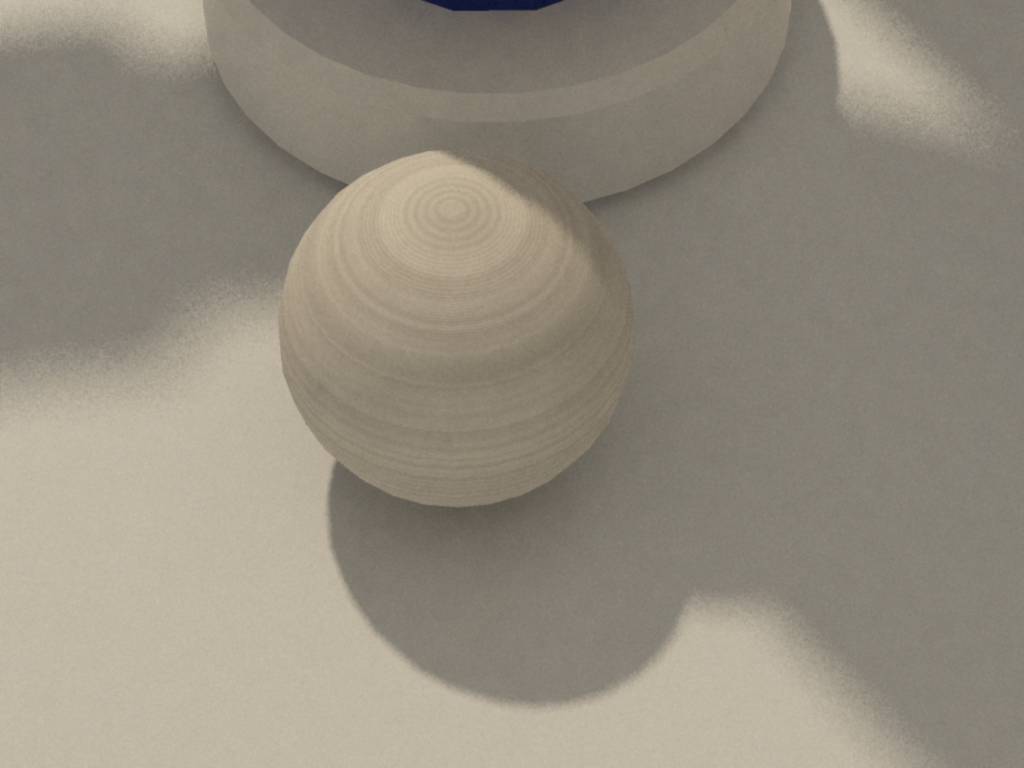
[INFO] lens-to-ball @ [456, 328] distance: 0.515m
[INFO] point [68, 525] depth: 0.562m
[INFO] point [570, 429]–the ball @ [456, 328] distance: 0.031m
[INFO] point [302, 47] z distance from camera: 0.593m
